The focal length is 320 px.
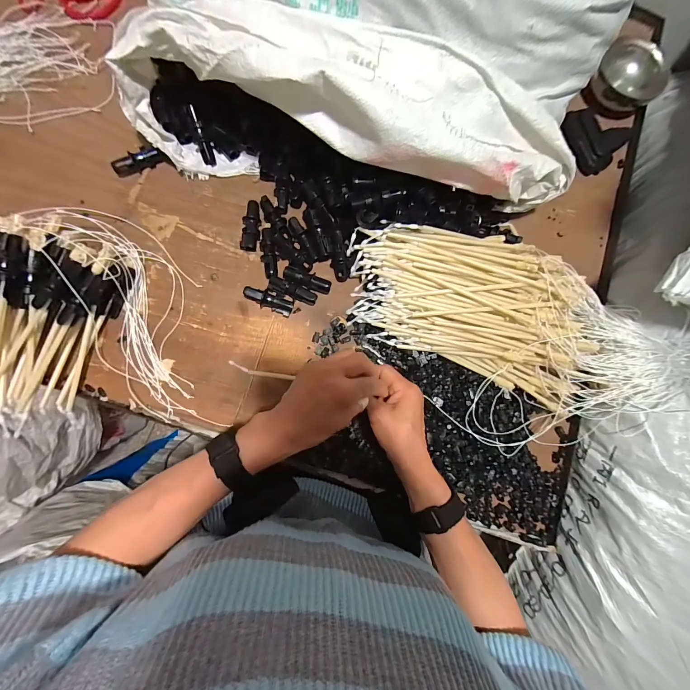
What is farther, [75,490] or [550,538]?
[75,490]

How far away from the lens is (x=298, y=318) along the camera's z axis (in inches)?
17.12

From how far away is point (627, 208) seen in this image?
0.50 metres

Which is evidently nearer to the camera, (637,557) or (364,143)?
(364,143)

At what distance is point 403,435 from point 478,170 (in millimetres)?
302

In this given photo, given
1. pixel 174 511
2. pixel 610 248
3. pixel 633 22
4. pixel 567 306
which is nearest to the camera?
pixel 174 511

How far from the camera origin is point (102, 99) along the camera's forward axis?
432mm

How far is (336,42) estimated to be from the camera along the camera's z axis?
30.7 centimetres

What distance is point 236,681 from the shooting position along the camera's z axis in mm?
149

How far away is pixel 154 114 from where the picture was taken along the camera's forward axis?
0.40m

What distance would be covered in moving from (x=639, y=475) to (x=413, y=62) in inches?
21.37

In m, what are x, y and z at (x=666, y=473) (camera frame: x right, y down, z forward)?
(0.388, 0.155, 0.381)

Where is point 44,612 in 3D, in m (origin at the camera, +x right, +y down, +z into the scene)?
(-0.192, 0.170, 0.201)

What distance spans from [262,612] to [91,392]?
0.34 meters

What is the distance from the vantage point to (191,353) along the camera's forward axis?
40.9 cm

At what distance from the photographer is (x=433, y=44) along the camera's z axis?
0.31 metres

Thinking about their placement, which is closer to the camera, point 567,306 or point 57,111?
point 567,306

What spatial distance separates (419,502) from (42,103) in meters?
0.69

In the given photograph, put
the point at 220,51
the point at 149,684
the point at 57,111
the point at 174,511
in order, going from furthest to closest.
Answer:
1. the point at 57,111
2. the point at 220,51
3. the point at 174,511
4. the point at 149,684

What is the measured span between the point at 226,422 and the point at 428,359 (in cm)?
28.2

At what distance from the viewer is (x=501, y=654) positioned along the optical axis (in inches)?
10.72

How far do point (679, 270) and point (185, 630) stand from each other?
51.9 centimetres

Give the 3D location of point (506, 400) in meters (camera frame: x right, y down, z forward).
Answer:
(0.227, 0.078, 0.443)
